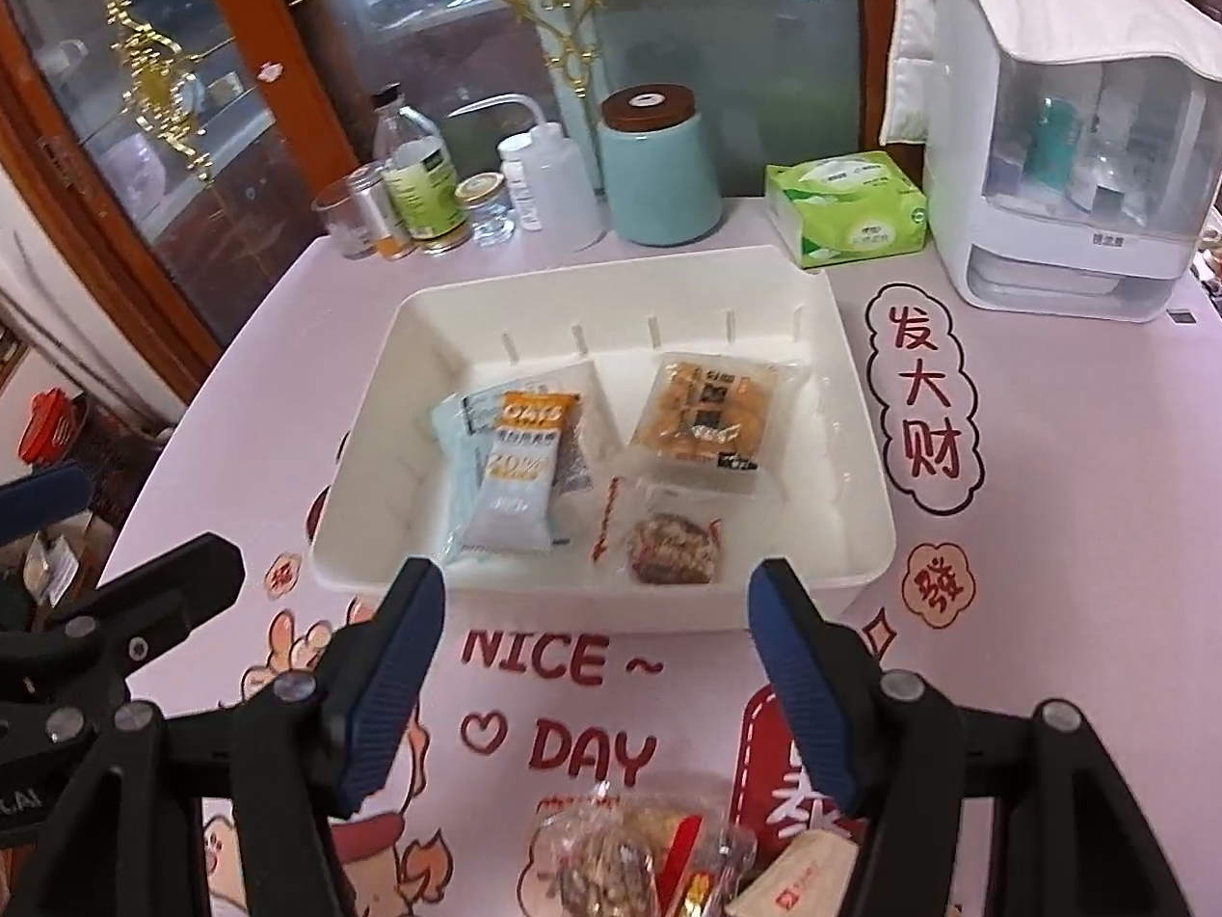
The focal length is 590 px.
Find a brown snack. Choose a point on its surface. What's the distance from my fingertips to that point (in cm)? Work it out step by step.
Where the fingertips would meet: at (600, 576), depth ≈ 12.9 cm
Brown snack: at (671, 549), depth ≈ 33.0 cm
Ahead = object depth − fingertip depth = 33.0 − 12.9 = 20.1 cm
Right of the fingertips ≈ 4.2 cm
Down from the fingertips ≈ 4.1 cm
Straight-line distance = √(ahead² + right² + down²) = √(20.1² + 4.2² + 4.1²) = 20.9 cm
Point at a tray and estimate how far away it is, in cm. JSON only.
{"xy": [746, 301], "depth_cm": 42.6}
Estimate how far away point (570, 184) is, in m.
0.534
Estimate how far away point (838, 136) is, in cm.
54.5
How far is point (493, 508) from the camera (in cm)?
34.5
